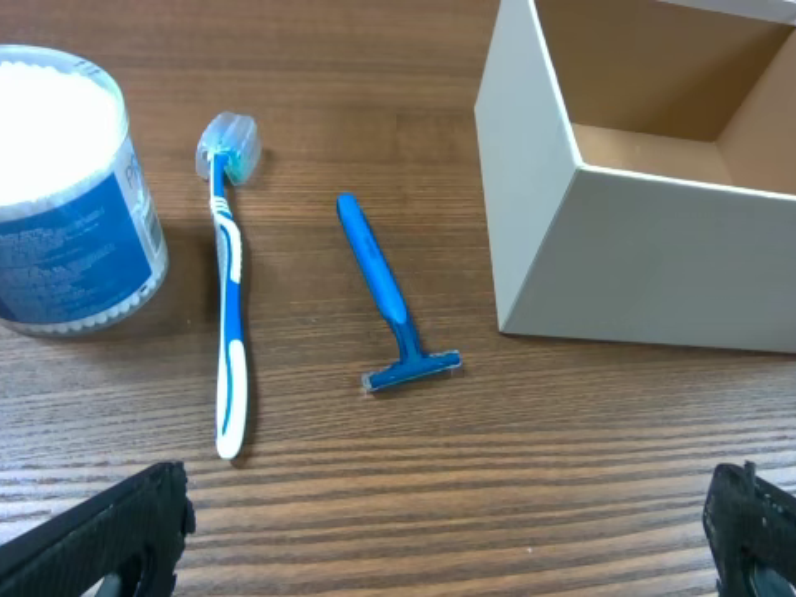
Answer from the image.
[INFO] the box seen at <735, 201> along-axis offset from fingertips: 128 mm
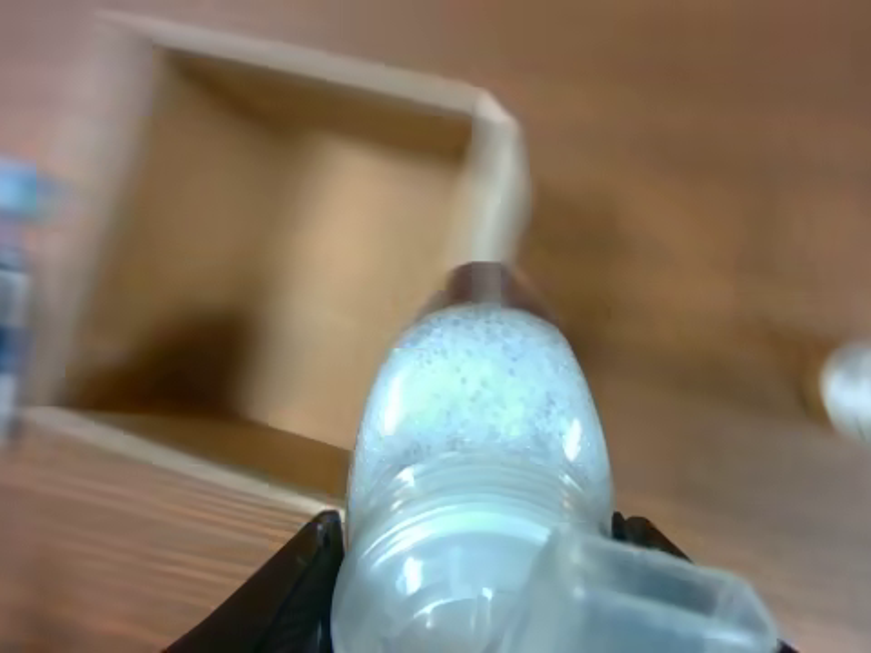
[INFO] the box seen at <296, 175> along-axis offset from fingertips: 313 mm
